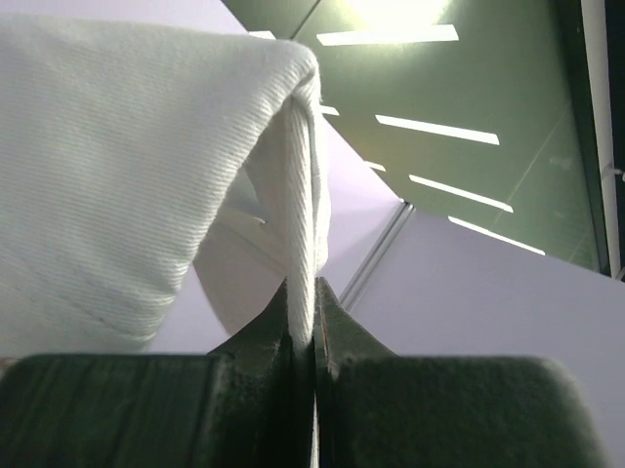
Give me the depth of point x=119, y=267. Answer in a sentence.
The depth is 9.5 centimeters.
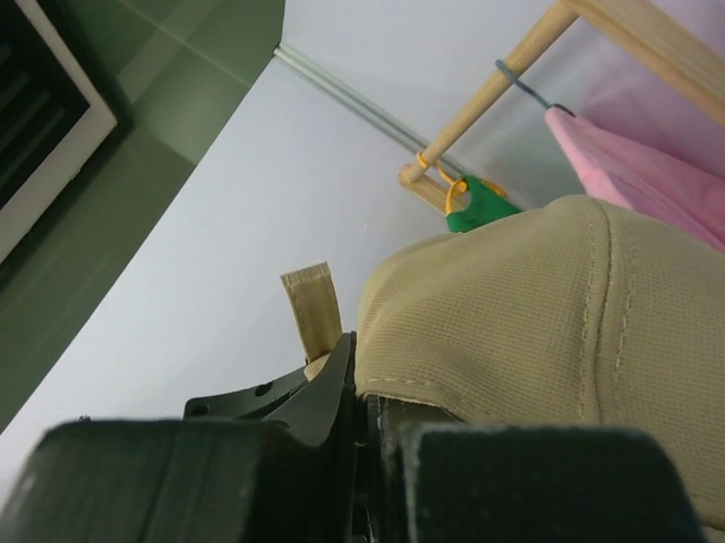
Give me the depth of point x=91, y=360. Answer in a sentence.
The depth is 80.5 centimeters.
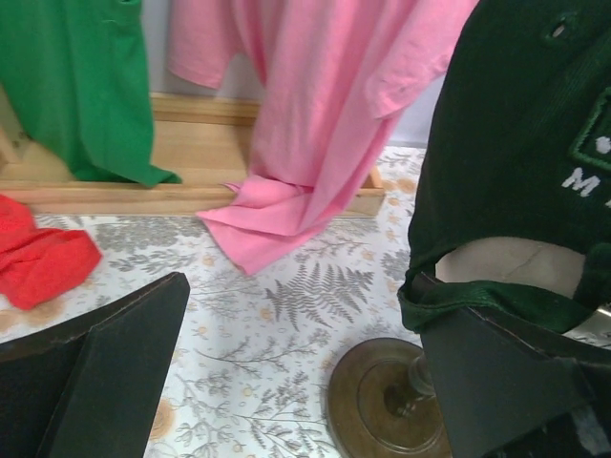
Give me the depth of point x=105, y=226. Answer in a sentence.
The depth is 49.9 centimeters.
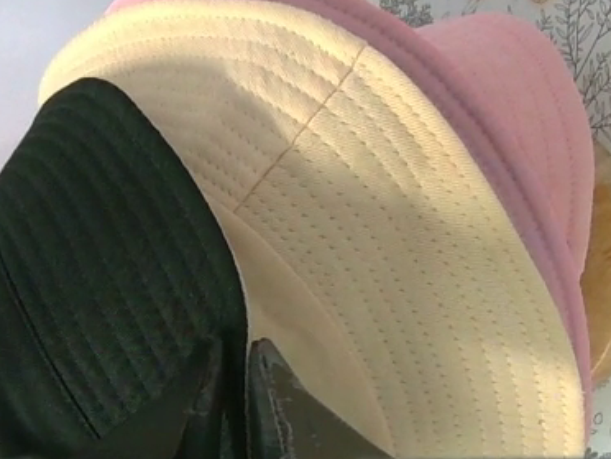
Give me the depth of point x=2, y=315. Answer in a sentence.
The depth is 15.0 centimeters.
